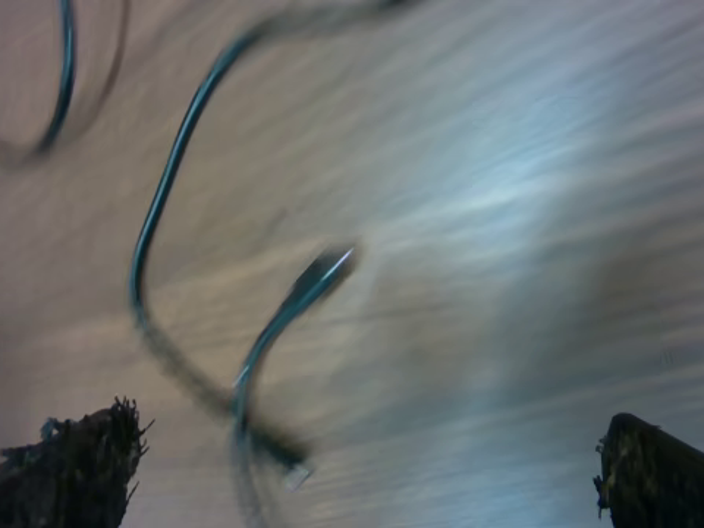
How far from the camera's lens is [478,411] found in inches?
6.89

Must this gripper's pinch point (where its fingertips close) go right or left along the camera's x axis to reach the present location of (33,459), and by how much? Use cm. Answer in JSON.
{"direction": "left", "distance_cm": 5.0}

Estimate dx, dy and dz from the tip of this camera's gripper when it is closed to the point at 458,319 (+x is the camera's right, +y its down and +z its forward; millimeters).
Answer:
(35, -14, 79)

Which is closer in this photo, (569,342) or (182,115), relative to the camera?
(569,342)

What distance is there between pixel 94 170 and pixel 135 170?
27mm

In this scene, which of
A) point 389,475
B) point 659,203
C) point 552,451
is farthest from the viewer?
point 389,475

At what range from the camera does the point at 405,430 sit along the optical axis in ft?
0.615

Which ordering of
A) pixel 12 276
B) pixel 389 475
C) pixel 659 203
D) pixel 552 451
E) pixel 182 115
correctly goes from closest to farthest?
pixel 659 203 < pixel 552 451 < pixel 389 475 < pixel 182 115 < pixel 12 276

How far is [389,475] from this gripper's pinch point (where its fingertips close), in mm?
111

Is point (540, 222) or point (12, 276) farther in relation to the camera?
point (12, 276)

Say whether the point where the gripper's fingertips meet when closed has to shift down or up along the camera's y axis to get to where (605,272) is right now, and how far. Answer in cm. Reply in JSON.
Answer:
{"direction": "up", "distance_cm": 3.2}

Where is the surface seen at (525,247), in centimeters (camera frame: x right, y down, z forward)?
(6.0, -0.6, 16.2)

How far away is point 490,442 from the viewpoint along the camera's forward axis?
175 mm

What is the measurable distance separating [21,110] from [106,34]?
0.069 m

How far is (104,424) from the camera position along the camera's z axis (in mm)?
86

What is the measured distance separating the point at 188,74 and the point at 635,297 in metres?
0.197

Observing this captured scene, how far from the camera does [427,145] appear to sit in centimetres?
17.2

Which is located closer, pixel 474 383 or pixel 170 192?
pixel 474 383

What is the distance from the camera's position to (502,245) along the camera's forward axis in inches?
6.50

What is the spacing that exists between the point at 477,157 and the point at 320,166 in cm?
6.1

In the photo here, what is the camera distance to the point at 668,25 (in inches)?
5.46

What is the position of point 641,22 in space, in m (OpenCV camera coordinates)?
(0.090, -0.075, 0.141)

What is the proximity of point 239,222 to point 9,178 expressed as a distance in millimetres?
149

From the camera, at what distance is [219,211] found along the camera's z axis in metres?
0.211

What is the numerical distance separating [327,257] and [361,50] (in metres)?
0.080

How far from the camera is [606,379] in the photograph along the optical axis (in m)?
0.156

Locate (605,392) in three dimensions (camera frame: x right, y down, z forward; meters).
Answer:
(0.086, 0.044, 0.157)
